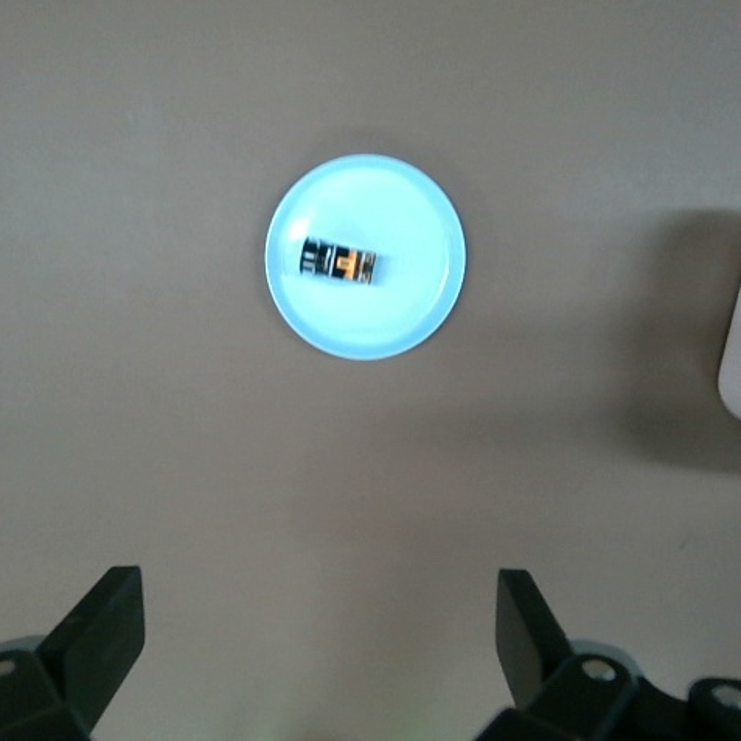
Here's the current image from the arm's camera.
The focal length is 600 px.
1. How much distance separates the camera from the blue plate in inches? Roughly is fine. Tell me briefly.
Depth: 22 in.
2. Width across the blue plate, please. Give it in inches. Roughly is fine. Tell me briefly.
It measures about 7 in.
